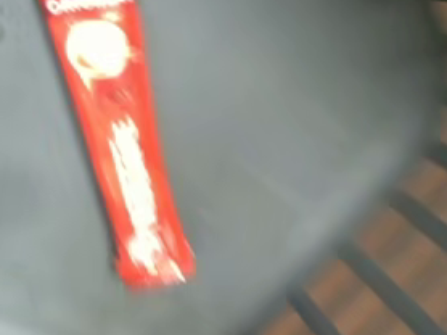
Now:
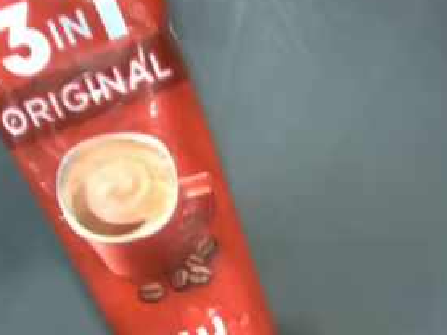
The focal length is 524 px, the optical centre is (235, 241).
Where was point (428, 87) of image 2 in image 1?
[243, 22]
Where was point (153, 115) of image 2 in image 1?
[119, 16]
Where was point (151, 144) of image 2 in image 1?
[111, 28]
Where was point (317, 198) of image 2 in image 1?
[184, 69]
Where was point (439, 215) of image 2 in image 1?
[243, 88]
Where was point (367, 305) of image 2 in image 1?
[203, 131]
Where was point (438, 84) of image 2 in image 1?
[247, 21]
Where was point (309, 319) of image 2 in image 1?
[173, 134]
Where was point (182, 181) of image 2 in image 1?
[123, 48]
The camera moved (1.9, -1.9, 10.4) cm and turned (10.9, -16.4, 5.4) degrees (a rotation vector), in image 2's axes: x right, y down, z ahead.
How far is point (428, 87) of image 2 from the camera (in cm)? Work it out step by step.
Match in image 1: (243, 22)
Lens distortion: small
Corrected for the turn = (243, 22) rotated by (-10.9, 16.4, -5.4) degrees = (377, 119)
Shift in x = 377 - 428 = -51 px
Pixels from centre = 377 - 235 = 142 px
Depth = (focal length * move right - pixels from centre * move ahead) / shift = (524 * 1.9 - 142 * 10.4) / (-51) = (995.6 - 1476.8) / (-51) = -481.2 / (-51) = 9.4 cm
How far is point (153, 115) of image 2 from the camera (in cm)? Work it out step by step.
Match in image 1: (119, 16)
Lens distortion: small
Corrected for the turn = (119, 16) rotated by (-10.9, 16.4, -5.4) degrees = (259, 135)
Shift in x = 259 - 153 = 106 px
Pixels from centre = 259 - 235 = 24 px
Depth = (focal length * move right - pixels from centre * move ahead) / shift = (524 * 1.9 - 24 * 10.4) / 106 = (995.6 - 249.6) / 106 = 746 / 106 = 7.0 cm
